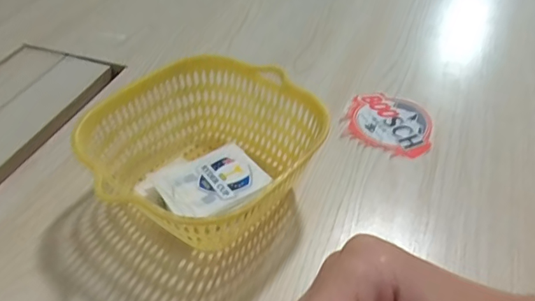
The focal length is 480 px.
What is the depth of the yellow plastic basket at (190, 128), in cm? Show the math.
Endpoints: (277, 66), (152, 220)
Actual size ≈ 15.9 cm
Size in the image = sqrt((277 - 152)^2 + (220 - 66)^2) = 198 px
Depth = focal length * actual size / size in the image = 480 * 15.9 / 198 = 38.5 cm
